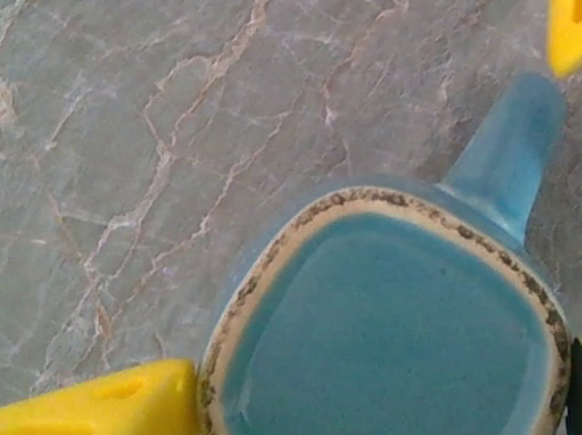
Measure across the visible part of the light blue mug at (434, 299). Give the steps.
Physical span ≈ 4.8 cm
Edge pixels: (227, 305), (551, 296)
Span in pixels = √((551 − 227)² + (305 − 296)²) = 324 px
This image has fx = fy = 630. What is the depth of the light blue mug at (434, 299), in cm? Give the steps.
Depth = focal length × physical span ÷ span in pixels = 630 × 4.8 ÷ 324 = 9.3 cm
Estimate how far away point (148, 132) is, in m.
0.205
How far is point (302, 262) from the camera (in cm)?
9.3
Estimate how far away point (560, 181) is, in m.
0.202
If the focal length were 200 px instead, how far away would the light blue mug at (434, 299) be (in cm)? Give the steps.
Depth = focal length × physical span ÷ span in pixels = 200 × 4.8 ÷ 324 = 3.0 cm
